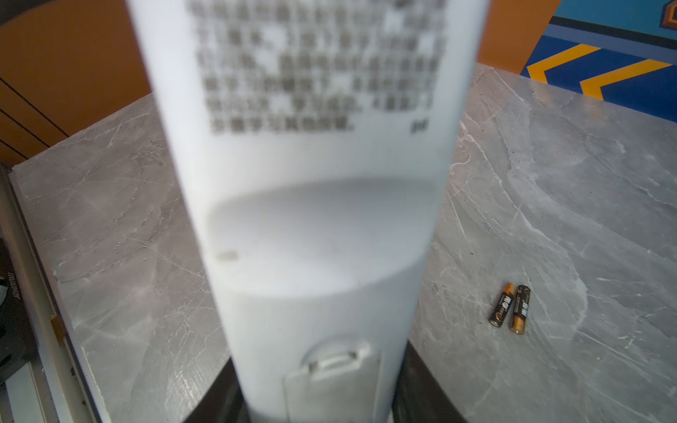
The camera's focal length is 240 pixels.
real distance the point at [229, 384] to the point at [592, 359]:
0.303 m
the point at [229, 384] observed depth:
0.062 m
straight-line distance the point at [84, 194] to the point at [603, 176]:
0.720 m
